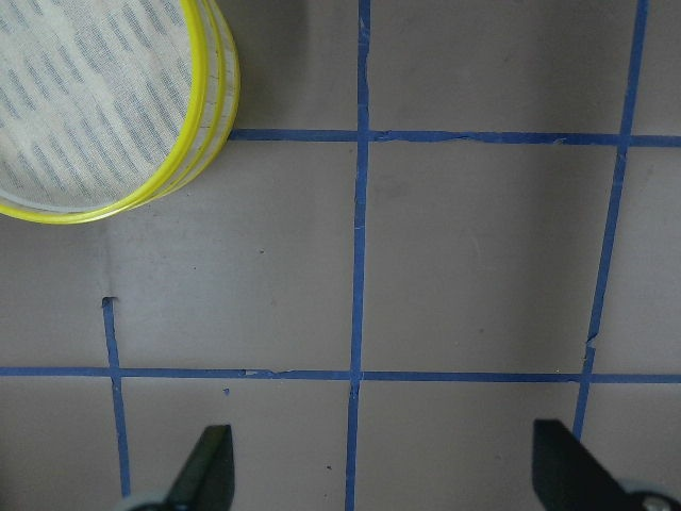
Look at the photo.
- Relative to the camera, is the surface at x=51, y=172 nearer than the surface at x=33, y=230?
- Yes
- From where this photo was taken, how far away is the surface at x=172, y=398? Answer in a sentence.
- The z-distance from the camera to the surface at x=172, y=398 is 51.3 cm.
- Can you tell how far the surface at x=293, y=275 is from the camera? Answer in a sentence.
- From the viewpoint of this photo, the surface at x=293, y=275 is 47.9 cm away.
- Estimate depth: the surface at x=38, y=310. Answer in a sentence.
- The surface at x=38, y=310 lies at roughly 48.7 cm from the camera.
